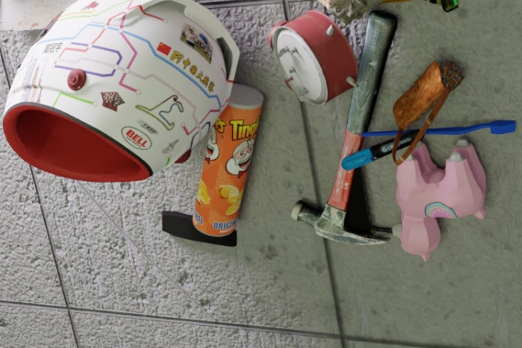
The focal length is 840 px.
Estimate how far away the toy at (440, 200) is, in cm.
105.2
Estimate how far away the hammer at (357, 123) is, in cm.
108.0
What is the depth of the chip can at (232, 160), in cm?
116.2
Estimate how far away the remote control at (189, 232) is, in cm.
125.3
